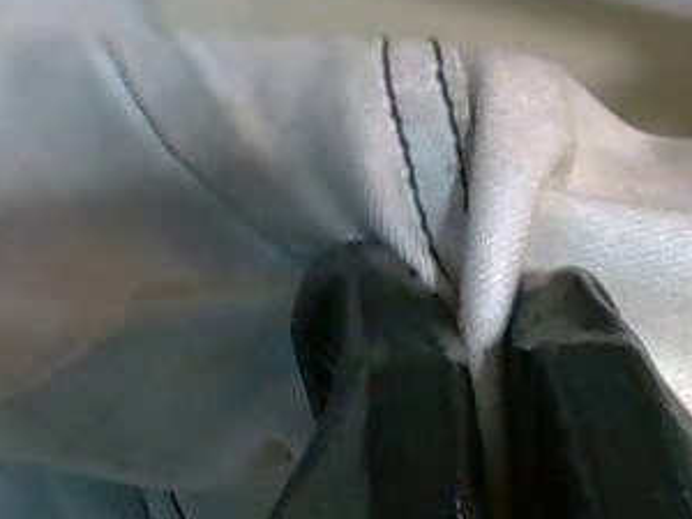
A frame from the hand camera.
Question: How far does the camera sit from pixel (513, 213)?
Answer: I'd estimate 91 millimetres.

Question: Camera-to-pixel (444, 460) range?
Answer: Around 64 millimetres.

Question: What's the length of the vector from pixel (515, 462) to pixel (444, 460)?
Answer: Best guess: 13 millimetres.

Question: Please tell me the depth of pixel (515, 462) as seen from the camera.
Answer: About 75 millimetres from the camera.

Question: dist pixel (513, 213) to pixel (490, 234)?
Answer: The distance is about 3 millimetres.

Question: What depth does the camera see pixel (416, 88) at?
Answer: 101 millimetres.

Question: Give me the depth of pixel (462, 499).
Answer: I'd estimate 62 millimetres.

